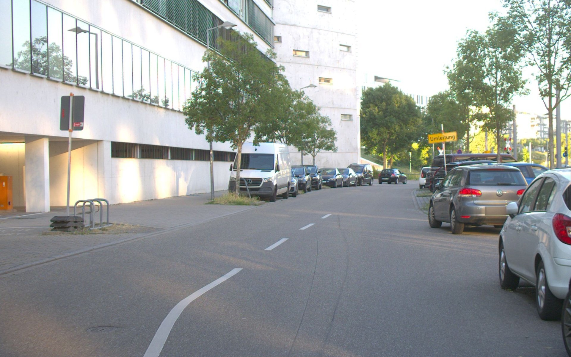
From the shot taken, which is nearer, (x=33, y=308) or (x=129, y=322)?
(x=129, y=322)

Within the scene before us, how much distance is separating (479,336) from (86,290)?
210 inches

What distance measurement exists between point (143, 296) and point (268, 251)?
20.9 feet

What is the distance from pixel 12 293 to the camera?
1228 cm

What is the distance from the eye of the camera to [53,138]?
31.0 metres

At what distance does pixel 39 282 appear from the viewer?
44.3ft

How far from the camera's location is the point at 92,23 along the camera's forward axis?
33802 millimetres

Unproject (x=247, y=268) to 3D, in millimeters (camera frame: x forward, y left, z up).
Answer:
(15260, 539, -1391)

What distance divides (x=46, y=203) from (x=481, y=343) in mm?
23960

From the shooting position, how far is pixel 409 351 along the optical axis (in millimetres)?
8547

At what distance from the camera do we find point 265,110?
39007mm

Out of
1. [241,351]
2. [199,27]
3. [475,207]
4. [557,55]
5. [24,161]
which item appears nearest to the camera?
[241,351]

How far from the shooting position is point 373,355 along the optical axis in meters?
8.26

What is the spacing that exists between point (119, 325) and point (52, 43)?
71.3 ft

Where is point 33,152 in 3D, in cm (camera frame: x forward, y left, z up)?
(3681, 905, 79)

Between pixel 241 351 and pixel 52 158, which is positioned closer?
pixel 241 351

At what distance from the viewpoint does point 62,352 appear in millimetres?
8394

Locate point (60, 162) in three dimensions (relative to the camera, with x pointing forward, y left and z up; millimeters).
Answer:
(36618, 8029, 430)

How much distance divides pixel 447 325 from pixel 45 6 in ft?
73.5

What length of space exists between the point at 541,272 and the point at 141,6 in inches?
1253

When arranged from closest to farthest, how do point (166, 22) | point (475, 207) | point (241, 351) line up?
point (241, 351), point (475, 207), point (166, 22)

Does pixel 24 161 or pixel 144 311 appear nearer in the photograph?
pixel 144 311

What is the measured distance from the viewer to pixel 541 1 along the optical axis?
26352mm
